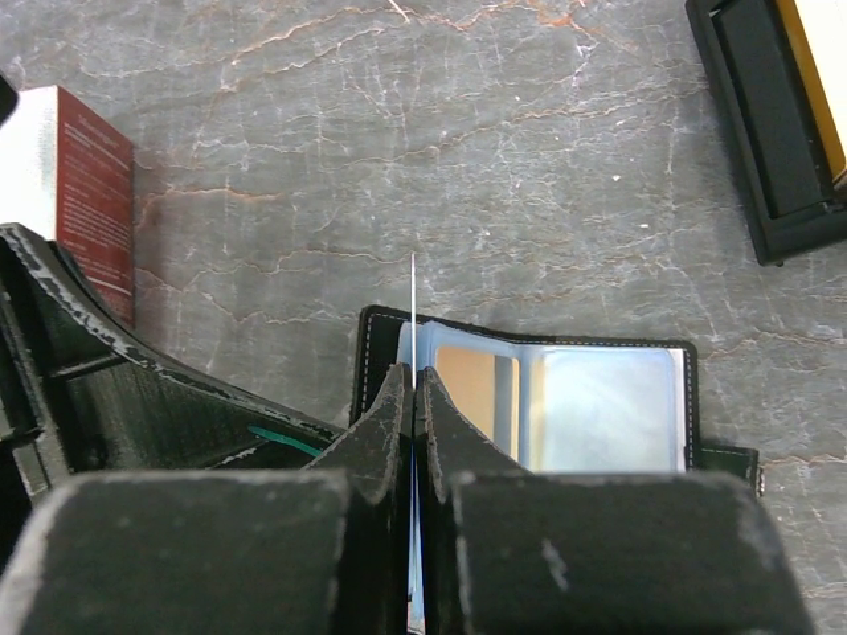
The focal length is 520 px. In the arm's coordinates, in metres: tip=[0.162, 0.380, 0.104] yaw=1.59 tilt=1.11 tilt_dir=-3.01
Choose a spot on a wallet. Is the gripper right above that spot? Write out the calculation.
Wallet: at (380, 330)
Going straight down, the gripper lands at: (461, 398)
Offset right in the image ≈ -0.018 m
Offset up in the image ≈ 0.020 m
Image right, in the arm's axes = (cos(yaw), sin(yaw)) = (cos(1.59), sin(1.59)) = (-0.019, 1.000)
Image up, in the arm's axes = (-sin(yaw), cos(yaw)) = (-1.000, -0.019)
Move = offset right * image right + offset up * image up = -0.018 * (-0.019, 1.000) + 0.020 * (-1.000, -0.019) = (-0.020, -0.018) m
Target = tip + move = (0.162, 0.380) + (-0.020, -0.018) = (0.142, 0.362) m
Length of the move = sqrt((-0.020)^2 + (-0.018)^2) = 0.027 m
Lined up (within 0.02 m)? 0.027 >= 0.02, so no
